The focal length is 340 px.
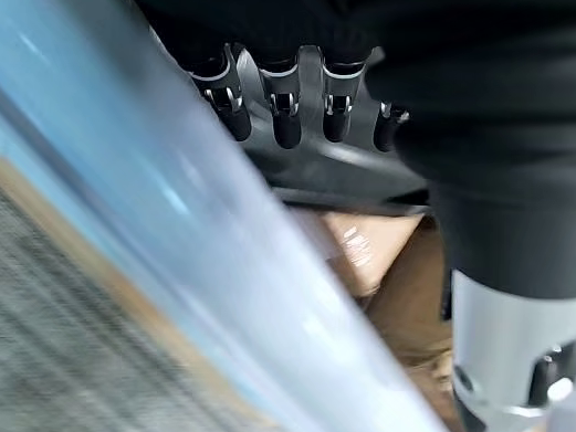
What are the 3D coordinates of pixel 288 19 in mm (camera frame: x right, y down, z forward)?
(0, -49, 87)

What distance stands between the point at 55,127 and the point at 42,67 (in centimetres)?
1.8

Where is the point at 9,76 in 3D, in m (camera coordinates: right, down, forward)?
(-0.082, -0.041, 0.108)

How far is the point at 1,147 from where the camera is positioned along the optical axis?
0.115 m

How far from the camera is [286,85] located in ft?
0.506

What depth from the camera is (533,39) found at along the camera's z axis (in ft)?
0.158

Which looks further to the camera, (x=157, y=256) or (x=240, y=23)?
(x=157, y=256)

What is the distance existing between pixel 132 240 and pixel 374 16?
0.336 ft

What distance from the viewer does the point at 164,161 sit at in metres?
0.122

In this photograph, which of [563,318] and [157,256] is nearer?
[563,318]

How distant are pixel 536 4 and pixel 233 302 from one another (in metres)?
0.119

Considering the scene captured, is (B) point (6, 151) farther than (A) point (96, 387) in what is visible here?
No

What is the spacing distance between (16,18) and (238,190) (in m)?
0.082

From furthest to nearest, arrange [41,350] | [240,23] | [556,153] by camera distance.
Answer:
1. [41,350]
2. [240,23]
3. [556,153]

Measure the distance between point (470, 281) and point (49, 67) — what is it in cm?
13.4

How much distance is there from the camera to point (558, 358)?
8.0cm

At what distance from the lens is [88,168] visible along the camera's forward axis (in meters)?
0.117

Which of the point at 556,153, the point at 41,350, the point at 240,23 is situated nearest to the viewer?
the point at 556,153

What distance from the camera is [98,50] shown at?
113 millimetres

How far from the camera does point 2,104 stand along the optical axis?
4.28 inches

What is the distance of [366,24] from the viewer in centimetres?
6.4

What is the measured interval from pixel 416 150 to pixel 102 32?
0.342 feet

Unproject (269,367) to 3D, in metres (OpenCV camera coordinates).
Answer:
(-0.007, 0.059, 0.136)
